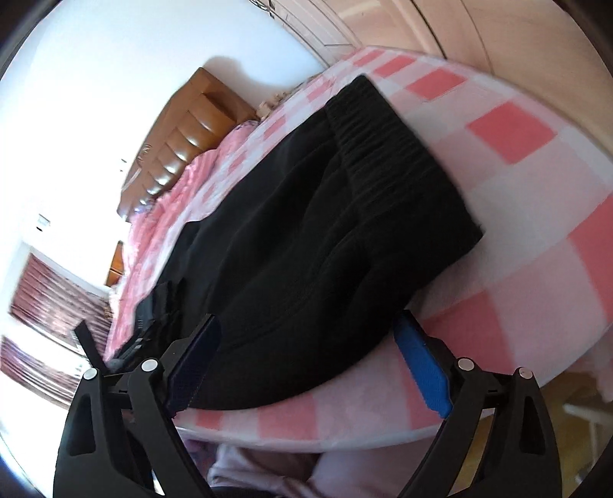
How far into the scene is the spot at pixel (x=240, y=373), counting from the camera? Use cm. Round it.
15
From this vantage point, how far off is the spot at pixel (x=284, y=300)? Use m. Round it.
0.16
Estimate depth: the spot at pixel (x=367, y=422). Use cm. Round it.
10
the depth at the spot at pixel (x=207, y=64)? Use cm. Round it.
121
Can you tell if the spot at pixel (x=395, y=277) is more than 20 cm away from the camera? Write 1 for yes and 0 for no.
0
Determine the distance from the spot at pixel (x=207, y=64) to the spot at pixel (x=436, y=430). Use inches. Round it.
80
